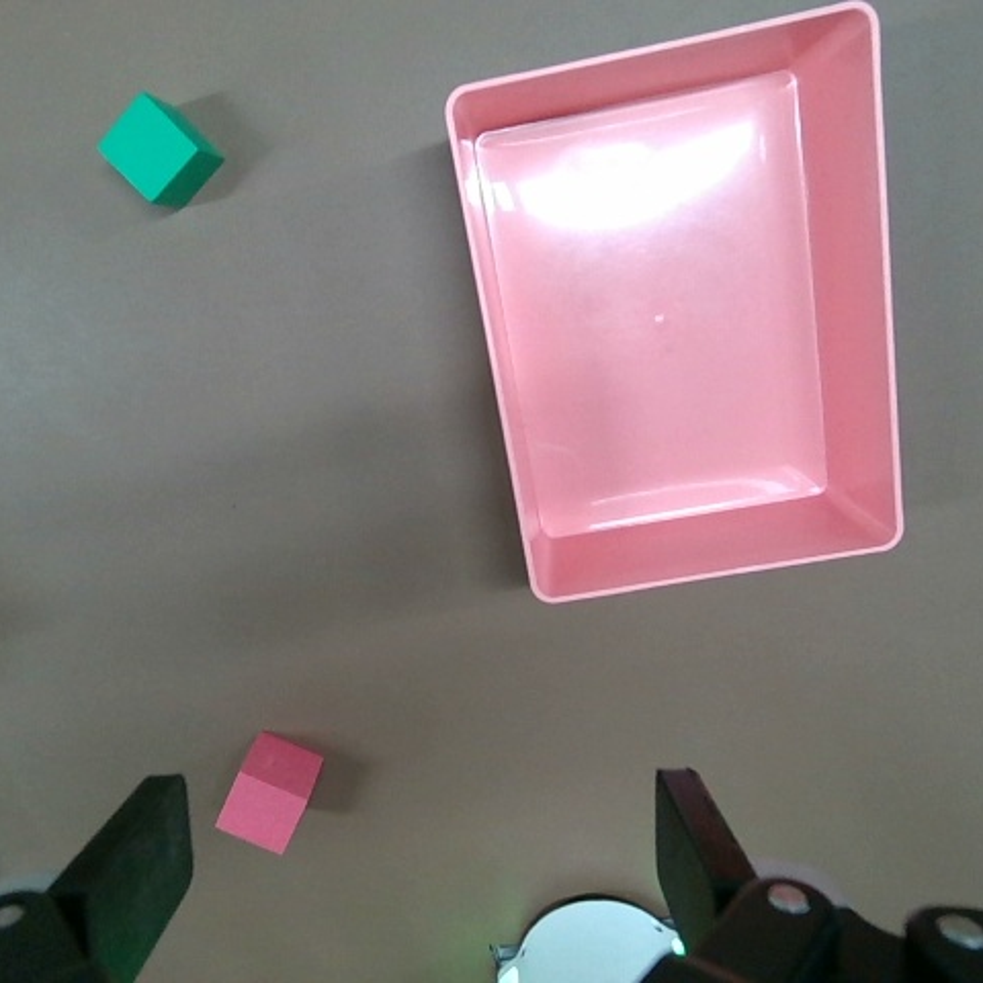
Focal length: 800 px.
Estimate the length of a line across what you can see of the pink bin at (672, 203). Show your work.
Physical size ≈ 32.4 cm
Opposite edges: (657, 46), (751, 570)
Apparent size = sqrt((751 - 657)^2 + (570 - 46)^2) = 532 px
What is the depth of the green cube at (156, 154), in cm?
53.0
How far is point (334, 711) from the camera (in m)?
0.674
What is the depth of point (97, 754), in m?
0.698
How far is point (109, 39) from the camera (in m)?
0.537
